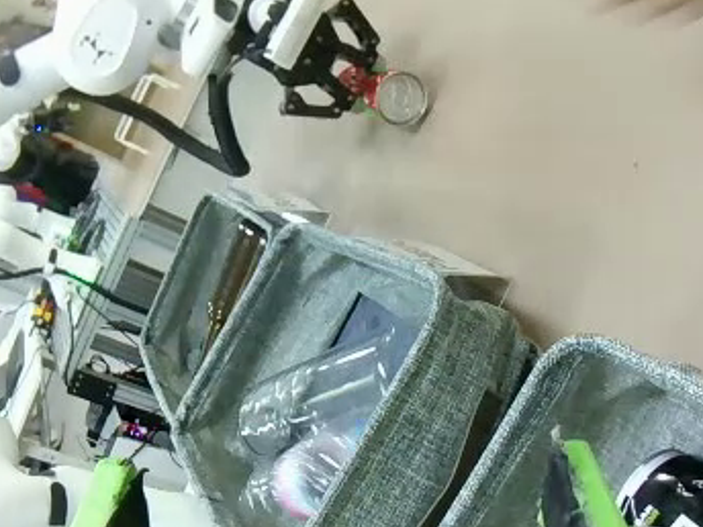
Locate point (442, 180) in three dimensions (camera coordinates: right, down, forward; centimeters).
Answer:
(7.8, -7.1, 62.7)

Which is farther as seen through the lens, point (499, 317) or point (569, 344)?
point (499, 317)

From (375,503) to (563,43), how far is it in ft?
1.234

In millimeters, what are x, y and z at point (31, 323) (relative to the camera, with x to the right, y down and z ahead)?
(-1248, 235, 2708)

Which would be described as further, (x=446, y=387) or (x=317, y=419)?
(x=317, y=419)

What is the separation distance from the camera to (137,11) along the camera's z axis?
0.635 metres

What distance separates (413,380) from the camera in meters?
0.401

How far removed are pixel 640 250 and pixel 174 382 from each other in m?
0.561

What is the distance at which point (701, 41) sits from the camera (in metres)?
0.431

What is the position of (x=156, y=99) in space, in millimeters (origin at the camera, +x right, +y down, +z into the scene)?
(-630, -535, 2306)

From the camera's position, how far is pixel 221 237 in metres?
0.916

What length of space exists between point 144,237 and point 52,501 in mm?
1567

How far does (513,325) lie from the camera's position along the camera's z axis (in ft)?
1.478

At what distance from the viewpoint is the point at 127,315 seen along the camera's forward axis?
230.5cm

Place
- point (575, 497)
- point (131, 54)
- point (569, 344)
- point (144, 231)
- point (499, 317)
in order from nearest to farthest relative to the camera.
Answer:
point (575, 497), point (569, 344), point (499, 317), point (131, 54), point (144, 231)

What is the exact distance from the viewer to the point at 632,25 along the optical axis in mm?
492

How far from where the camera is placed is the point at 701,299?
370 millimetres

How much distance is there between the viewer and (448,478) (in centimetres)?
41.6

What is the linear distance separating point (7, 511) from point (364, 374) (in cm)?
57.5

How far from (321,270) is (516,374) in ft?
0.856

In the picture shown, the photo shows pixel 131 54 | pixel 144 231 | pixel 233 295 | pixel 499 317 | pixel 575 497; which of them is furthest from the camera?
pixel 144 231

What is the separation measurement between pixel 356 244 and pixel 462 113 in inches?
7.18

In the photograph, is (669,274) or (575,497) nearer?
(575,497)
